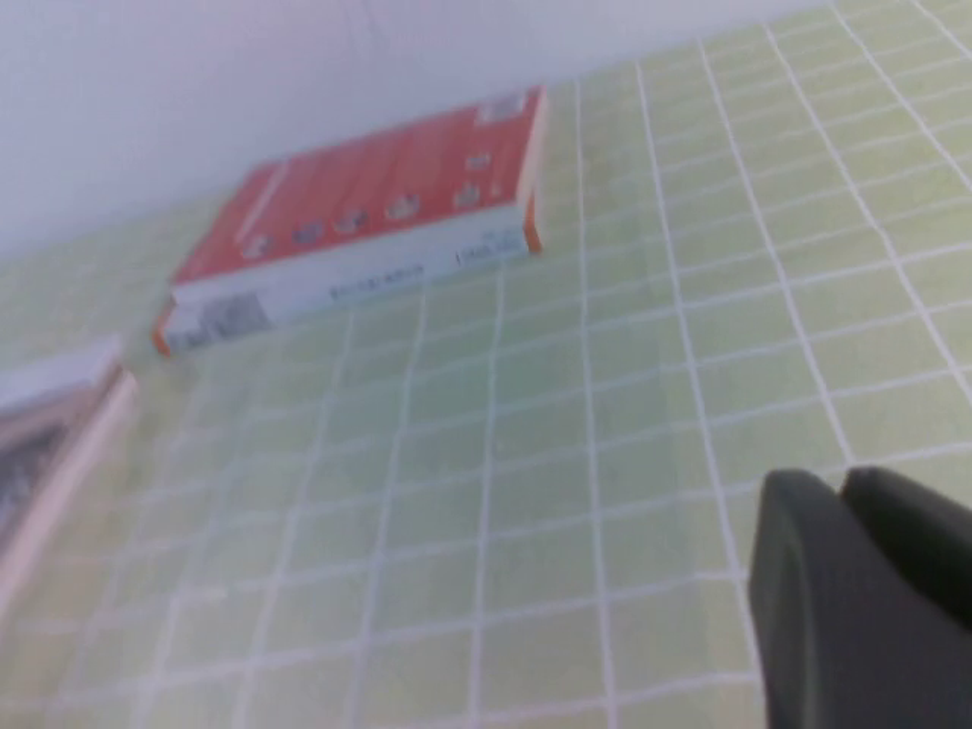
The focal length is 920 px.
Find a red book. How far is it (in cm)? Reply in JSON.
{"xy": [372, 213], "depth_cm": 57.6}
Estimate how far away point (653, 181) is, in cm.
55.5
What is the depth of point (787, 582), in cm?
10.4
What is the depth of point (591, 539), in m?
0.35
